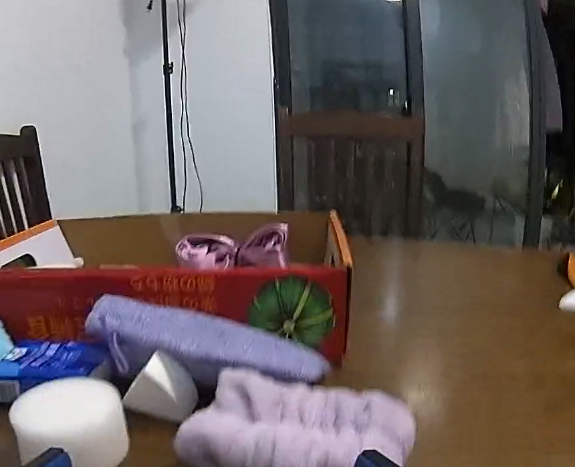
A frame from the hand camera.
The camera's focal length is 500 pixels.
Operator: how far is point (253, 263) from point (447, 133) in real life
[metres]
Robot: 1.83
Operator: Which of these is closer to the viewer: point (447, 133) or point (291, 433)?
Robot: point (291, 433)
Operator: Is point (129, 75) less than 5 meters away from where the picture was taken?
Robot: yes
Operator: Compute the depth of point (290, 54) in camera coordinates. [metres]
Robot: 2.07
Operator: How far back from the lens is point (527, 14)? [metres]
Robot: 1.88
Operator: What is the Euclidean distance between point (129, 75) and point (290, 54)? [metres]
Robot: 0.68
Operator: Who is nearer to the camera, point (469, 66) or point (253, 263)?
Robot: point (253, 263)
